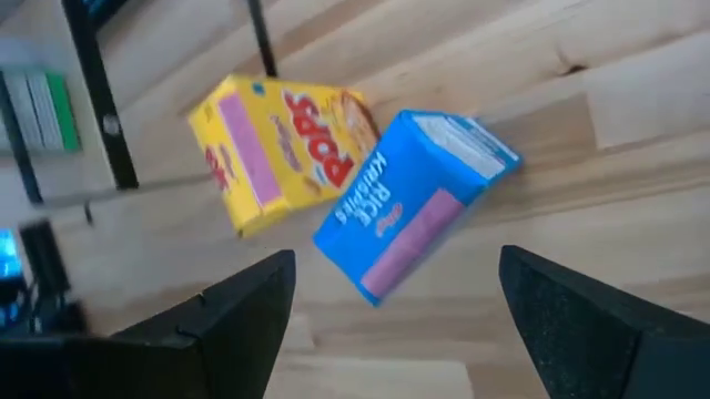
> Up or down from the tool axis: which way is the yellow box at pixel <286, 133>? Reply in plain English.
To aim directly at the yellow box at pixel <286, 133>, the end effector must shift, in its own frame, up.
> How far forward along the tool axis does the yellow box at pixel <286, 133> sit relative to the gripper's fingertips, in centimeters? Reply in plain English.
The forward offset of the yellow box at pixel <286, 133> from the gripper's fingertips along the gripper's pointing direction is 9.1cm.
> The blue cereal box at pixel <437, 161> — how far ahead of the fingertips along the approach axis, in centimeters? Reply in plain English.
Along where the gripper points, the separation between its tips and the blue cereal box at pixel <437, 161> is 2.8cm.
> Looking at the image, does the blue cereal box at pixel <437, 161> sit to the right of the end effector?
Yes.
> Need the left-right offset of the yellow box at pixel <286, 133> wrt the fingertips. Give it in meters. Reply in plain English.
In the left-right direction, the yellow box at pixel <286, 133> is displaced from the claw by 0.050m to the left.
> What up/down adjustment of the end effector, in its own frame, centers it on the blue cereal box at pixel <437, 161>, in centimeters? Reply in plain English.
For the arm to point straight at the blue cereal box at pixel <437, 161>, its up/down shift in the end effector's frame is 2.4cm up.
